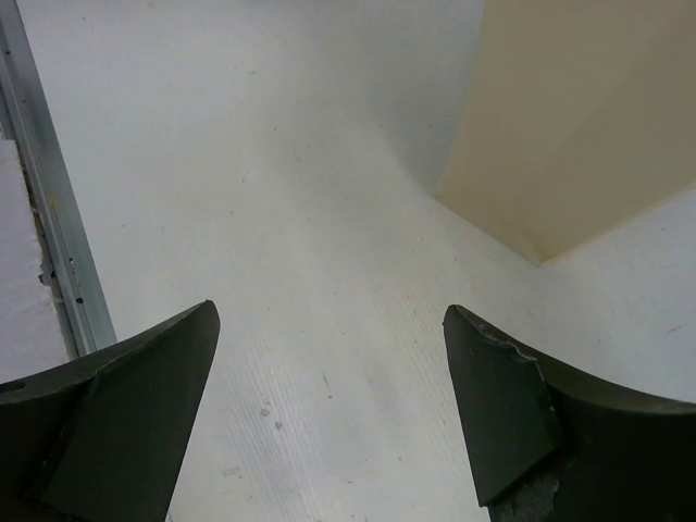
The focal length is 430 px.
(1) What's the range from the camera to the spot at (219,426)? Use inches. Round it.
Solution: 14 in
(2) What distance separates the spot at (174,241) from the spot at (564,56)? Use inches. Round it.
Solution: 13 in
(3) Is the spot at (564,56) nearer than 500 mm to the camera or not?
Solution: Yes
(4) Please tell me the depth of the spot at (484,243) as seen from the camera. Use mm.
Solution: 367 mm
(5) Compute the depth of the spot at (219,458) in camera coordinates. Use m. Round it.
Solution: 0.34 m
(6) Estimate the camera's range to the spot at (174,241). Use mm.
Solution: 386 mm
